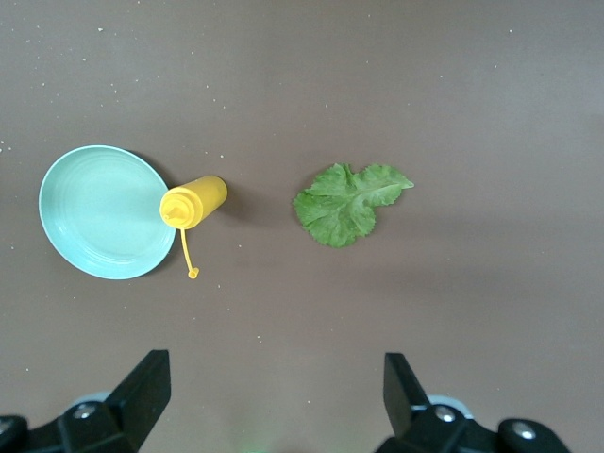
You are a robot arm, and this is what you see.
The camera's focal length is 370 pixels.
Does the spot at <267, 393> lie farther from the camera than the spot at <42, 183>? -> Yes.
For this image, determine the depth of the spot at <35, 129>. -> 20 inches.
What's the z-distance of the spot at <145, 309> from the camera? -> 23 inches.
Which of these is closer to the viewer: the spot at <462, 85> or the spot at <130, 305>? -> The spot at <462, 85>.
